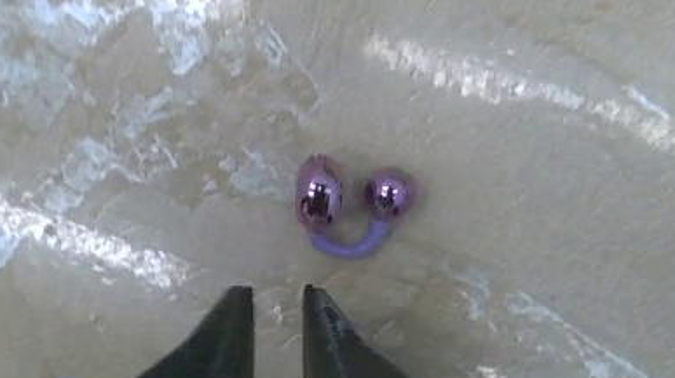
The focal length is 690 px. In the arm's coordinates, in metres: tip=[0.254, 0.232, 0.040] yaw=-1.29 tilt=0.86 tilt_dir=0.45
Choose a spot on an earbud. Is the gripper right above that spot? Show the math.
Earbud: at (388, 190)
Going straight down, the gripper lands at: (299, 285)
Offset right in the image ≈ 0.023 m
Offset up in the image ≈ 0.025 m
Image right, in the arm's axes = (cos(yaw), sin(yaw)) = (cos(-1.29), sin(-1.29)) = (0.277, -0.961)
Image up, in the arm's axes = (-sin(yaw), cos(yaw)) = (0.961, 0.277)
Move = offset right × image right + offset up × image up = 0.023 × (0.277, -0.961) + 0.025 × (0.961, 0.277) = (0.030, -0.015) m
Target = tip + move = (0.254, 0.232) + (0.030, -0.015) = (0.284, 0.217) m
Length of the move = √(0.030² + (-0.015)²) = 0.034 m
Lined up (within 0.02 m)? 0.034 ≥ 0.02, so no
